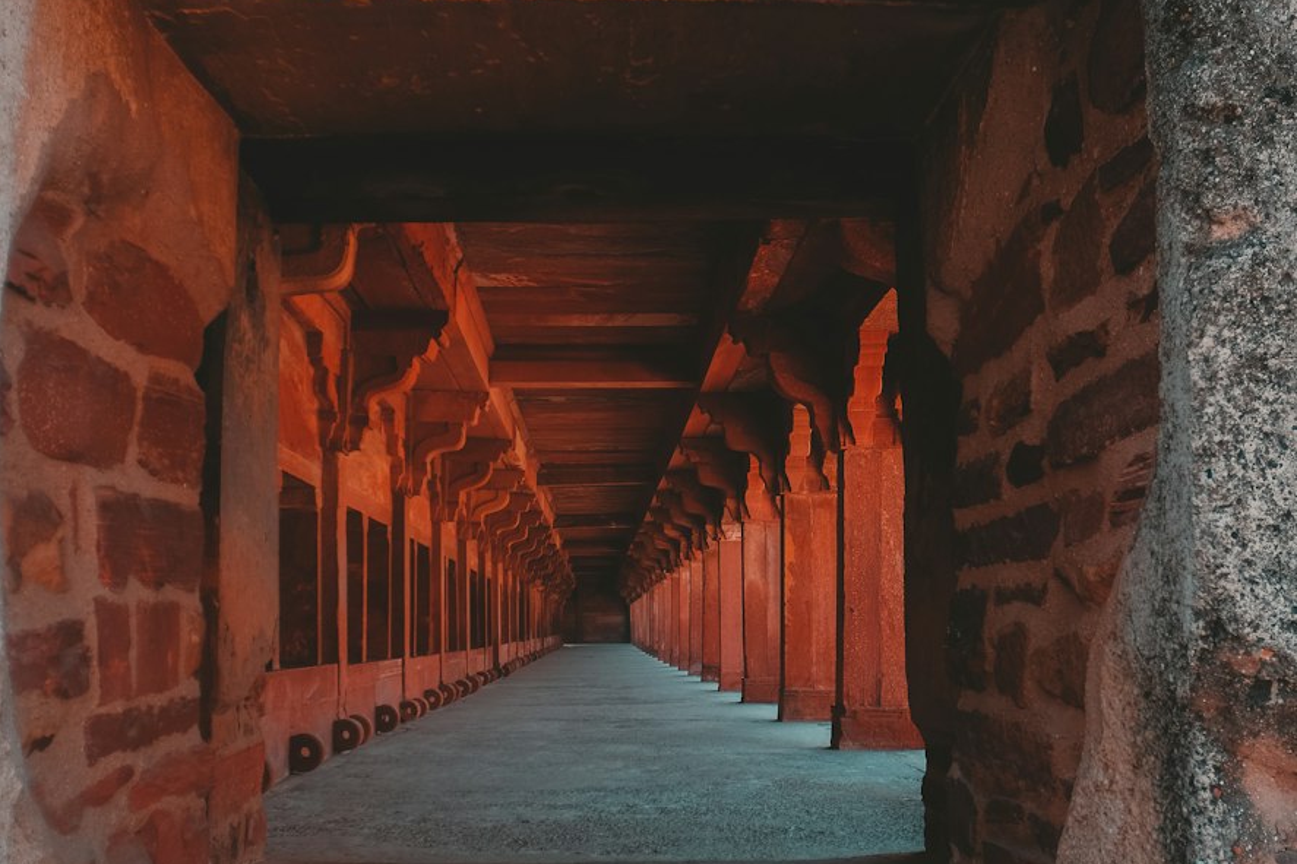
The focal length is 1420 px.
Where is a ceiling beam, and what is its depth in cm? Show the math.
Pixel: (572, 180)
Edges: (250, 173), (907, 180)
Size in the image = √((907 - 250)² + (180 - 173)²) = 657 px
Actual size ≈ 116.9 cm
Depth = focal length · actual size / size in the image = 1420 · 116.9 / 657 = 252.7 cm
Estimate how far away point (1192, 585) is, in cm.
140.1
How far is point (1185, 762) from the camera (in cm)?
141.6
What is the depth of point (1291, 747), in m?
1.378
